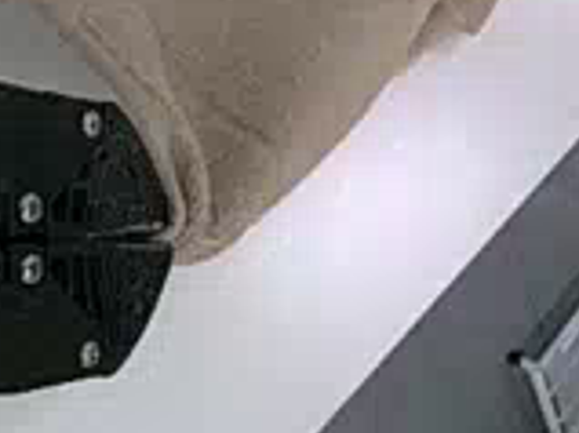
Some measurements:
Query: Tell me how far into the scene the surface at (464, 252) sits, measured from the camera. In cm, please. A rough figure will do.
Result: The camera is 60 cm from the surface at (464, 252).
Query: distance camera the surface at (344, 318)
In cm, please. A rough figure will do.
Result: The depth is 53 cm.
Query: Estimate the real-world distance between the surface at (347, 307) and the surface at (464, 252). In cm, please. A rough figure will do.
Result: Roughly 12 cm.
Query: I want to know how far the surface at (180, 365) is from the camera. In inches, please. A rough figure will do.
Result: Around 18 in.
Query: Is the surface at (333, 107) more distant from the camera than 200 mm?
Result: Yes.
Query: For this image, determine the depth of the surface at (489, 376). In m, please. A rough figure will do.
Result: Maybe 2.05 m.
